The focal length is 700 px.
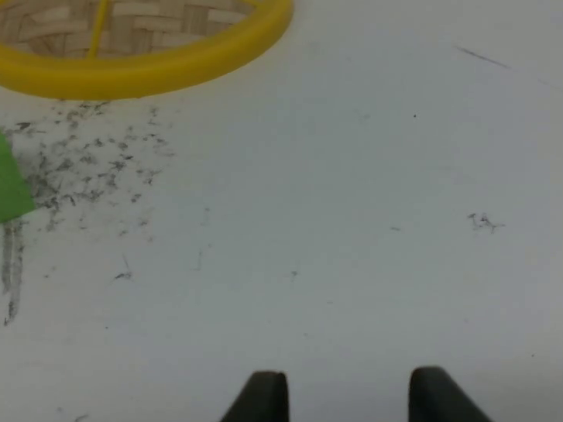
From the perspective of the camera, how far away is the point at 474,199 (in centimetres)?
33.2

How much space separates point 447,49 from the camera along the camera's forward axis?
17.44 inches

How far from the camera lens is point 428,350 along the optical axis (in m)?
0.265

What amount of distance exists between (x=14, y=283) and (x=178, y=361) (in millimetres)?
89

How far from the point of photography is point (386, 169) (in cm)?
35.4

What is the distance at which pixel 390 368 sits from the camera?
10.25 inches

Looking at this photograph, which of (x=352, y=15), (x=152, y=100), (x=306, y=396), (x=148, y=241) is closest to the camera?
(x=306, y=396)

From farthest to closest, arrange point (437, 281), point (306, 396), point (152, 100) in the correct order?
point (152, 100)
point (437, 281)
point (306, 396)

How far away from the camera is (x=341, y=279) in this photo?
0.975 ft

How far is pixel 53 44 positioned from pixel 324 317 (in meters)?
0.256

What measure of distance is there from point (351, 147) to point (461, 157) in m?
0.058

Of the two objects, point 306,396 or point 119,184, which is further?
point 119,184

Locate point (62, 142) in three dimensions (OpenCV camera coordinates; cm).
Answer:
(-11.8, -3.7, 39.0)

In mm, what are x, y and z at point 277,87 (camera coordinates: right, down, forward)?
(-2, -74, 421)

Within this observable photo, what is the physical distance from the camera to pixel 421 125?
1.252 ft

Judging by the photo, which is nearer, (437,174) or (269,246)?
(269,246)

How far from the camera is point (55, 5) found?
45.3 cm

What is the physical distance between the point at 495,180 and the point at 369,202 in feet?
0.212

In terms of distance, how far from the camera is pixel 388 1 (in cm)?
50.1

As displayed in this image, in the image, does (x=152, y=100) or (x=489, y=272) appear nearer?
(x=489, y=272)

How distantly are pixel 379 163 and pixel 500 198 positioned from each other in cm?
6.3

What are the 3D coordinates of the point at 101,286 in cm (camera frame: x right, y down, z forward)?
(-7.7, 3.3, 30.3)

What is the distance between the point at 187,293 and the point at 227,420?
203 millimetres
